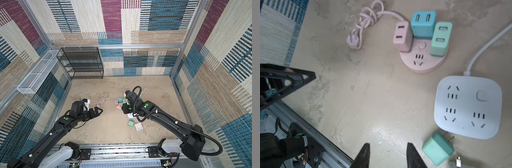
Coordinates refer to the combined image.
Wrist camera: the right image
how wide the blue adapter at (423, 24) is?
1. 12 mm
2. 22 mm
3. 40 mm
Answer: 3
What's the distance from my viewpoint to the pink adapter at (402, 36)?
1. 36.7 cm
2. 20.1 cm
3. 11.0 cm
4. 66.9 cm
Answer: 2
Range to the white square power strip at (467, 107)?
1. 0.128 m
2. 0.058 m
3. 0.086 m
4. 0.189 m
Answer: 4
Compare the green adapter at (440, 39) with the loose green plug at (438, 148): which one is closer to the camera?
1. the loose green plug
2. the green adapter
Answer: 2
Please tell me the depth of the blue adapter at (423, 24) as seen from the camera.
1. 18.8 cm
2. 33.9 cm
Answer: 1
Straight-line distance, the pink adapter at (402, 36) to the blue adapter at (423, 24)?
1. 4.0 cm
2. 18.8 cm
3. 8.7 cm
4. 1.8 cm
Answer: 1
